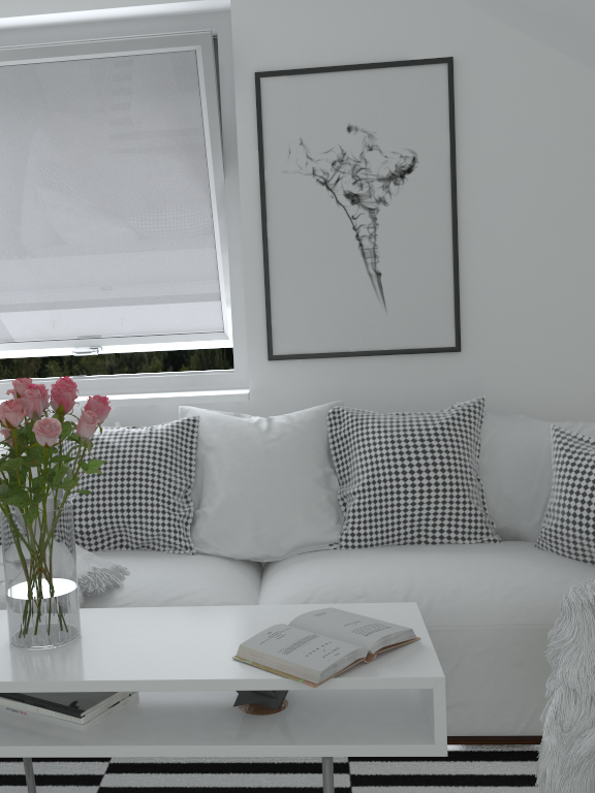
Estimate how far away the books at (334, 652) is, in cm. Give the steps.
Edge pixels: (235, 658), (417, 638)
Physical size ≈ 38.8 cm
Size in pixels = √((417 - 235)² + (658 - 638)²) = 183 px
Focal length ≈ 920 px
Distance = focal length × physical size / size in pixels = 920 × 38.8 / 183 = 195.1 cm
